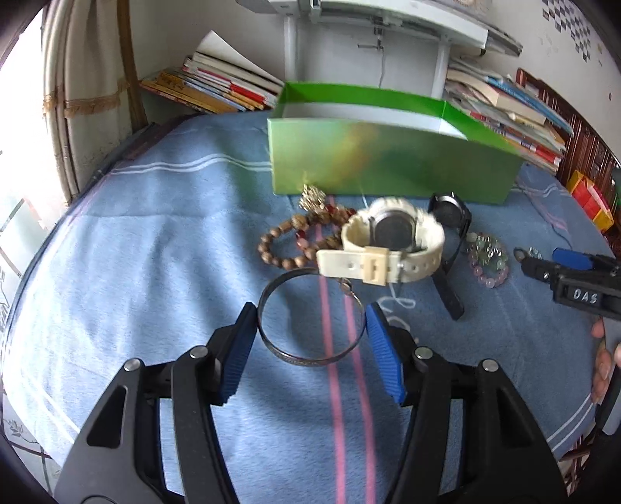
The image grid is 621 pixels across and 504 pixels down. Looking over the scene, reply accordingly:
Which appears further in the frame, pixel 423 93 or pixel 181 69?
pixel 423 93

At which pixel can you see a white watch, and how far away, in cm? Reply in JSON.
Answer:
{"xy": [392, 242], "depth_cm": 13.7}

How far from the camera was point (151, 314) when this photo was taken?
0.426ft

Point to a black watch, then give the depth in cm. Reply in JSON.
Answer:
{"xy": [450, 233], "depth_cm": 18.9}

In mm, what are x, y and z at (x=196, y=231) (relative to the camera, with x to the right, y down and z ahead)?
(-94, -12, 183)

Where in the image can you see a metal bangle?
(311,316)

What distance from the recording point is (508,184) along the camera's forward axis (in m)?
0.20

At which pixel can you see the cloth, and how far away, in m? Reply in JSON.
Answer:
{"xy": [155, 271], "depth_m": 0.154}

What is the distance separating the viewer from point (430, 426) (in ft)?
0.14

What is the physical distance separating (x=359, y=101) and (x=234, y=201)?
0.861ft

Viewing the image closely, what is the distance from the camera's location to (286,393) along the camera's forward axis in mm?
105

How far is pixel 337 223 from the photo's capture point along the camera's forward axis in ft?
0.61

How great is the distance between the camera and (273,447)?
3.32 inches

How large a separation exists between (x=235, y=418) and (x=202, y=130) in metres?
0.40

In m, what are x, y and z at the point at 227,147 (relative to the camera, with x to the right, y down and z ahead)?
(-0.111, -0.132, 0.288)

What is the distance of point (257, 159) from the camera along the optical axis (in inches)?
10.55

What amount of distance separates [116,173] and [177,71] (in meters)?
0.24

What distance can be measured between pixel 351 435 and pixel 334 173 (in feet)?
0.63

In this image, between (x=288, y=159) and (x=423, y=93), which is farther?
(x=423, y=93)

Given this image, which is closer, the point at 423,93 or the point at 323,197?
the point at 323,197

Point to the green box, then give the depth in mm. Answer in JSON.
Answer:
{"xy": [388, 163], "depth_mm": 190}

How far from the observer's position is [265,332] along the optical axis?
129 mm
